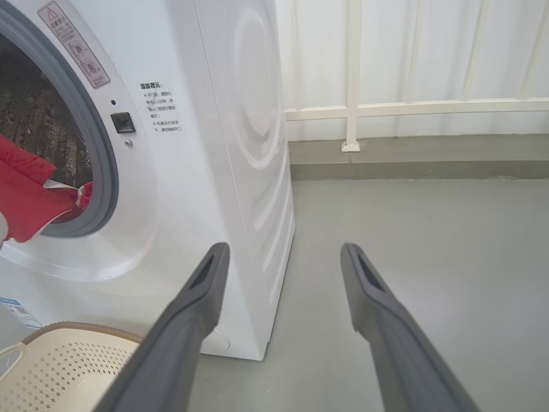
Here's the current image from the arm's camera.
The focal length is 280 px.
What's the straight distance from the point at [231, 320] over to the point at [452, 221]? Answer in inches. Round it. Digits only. 30
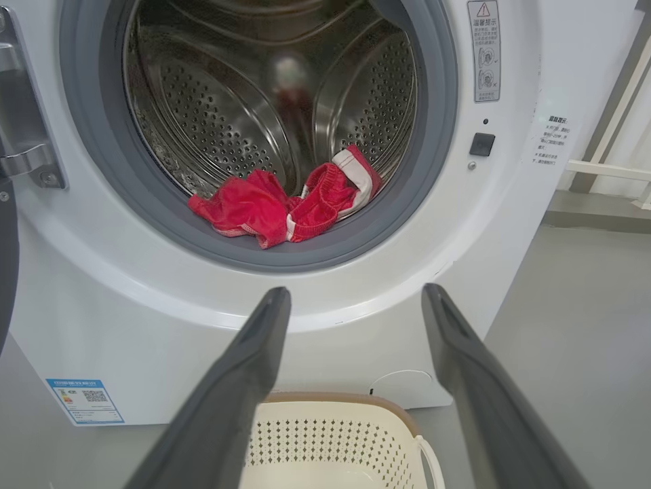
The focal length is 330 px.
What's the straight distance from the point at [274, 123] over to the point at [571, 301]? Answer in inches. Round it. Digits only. 37
